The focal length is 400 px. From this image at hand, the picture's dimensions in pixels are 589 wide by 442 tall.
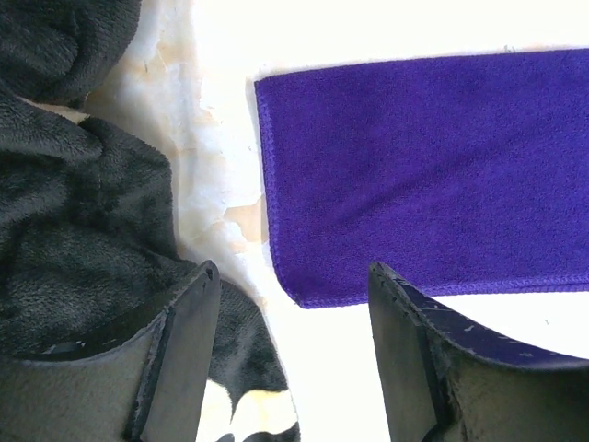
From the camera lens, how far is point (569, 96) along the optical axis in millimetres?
230

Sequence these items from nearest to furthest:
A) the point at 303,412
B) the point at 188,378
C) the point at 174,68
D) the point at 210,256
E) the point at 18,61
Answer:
the point at 188,378, the point at 18,61, the point at 174,68, the point at 210,256, the point at 303,412

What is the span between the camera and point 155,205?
0.719ft

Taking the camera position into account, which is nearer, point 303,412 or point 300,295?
point 300,295

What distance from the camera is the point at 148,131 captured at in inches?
9.37

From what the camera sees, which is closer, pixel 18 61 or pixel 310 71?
pixel 18 61

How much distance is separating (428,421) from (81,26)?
19.1 cm

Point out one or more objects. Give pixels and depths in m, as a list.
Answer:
- black blanket [16,183]: 0.153 m

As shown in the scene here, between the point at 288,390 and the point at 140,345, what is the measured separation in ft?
0.700

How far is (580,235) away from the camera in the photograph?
0.802 feet

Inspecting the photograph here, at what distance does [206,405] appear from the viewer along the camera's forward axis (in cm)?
22.6

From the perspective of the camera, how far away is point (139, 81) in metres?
0.232

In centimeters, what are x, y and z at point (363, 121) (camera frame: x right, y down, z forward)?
(4.1, -5.9, 23.6)

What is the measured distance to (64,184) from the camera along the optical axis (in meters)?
0.182

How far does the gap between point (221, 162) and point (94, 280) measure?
0.325ft

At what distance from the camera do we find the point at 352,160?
0.240 metres

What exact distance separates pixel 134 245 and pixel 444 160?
18.4cm

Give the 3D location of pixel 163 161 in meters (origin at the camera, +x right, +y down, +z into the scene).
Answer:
(-0.071, -0.032, 0.215)
